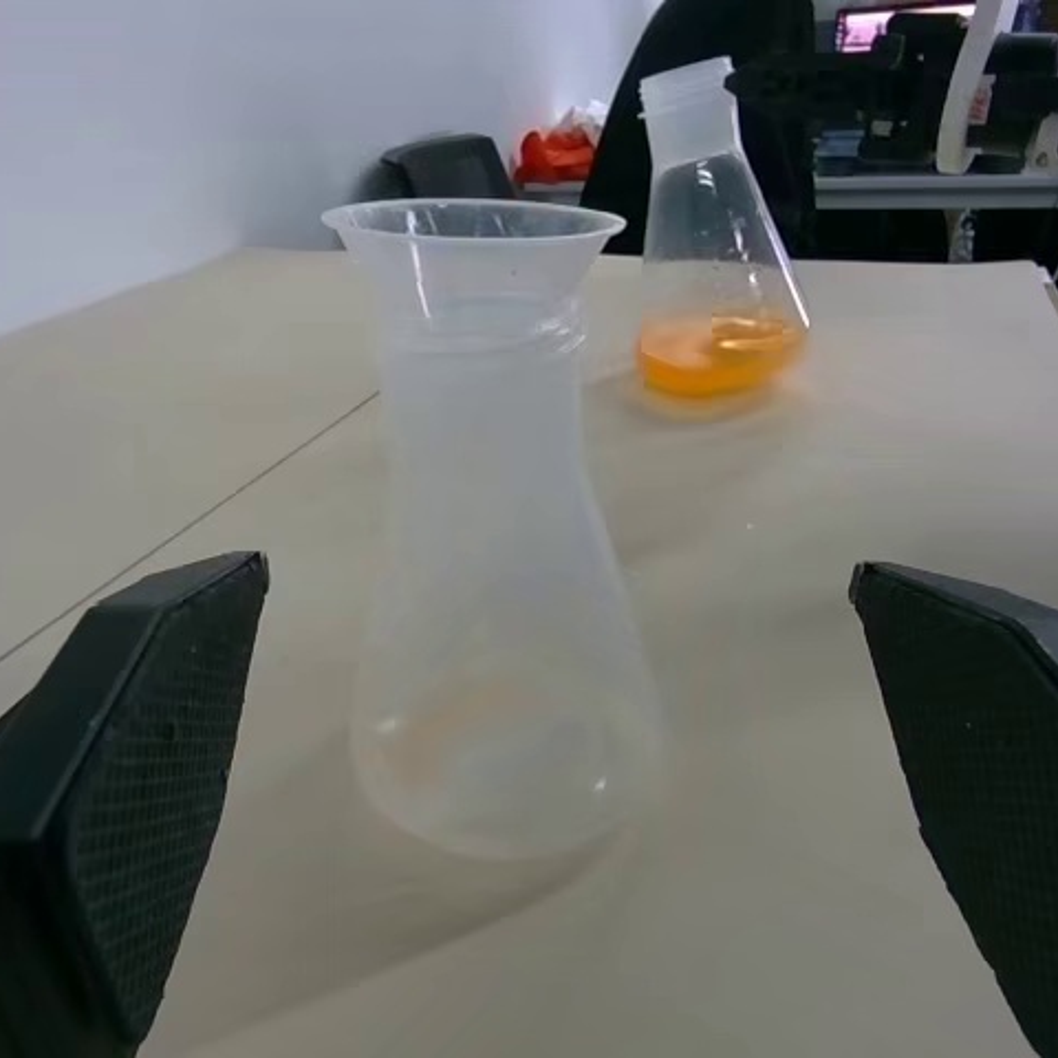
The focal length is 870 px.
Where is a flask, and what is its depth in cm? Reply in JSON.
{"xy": [715, 274], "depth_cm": 42.8}
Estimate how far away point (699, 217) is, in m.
0.416
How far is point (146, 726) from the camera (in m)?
0.067
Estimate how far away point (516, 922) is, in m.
0.200
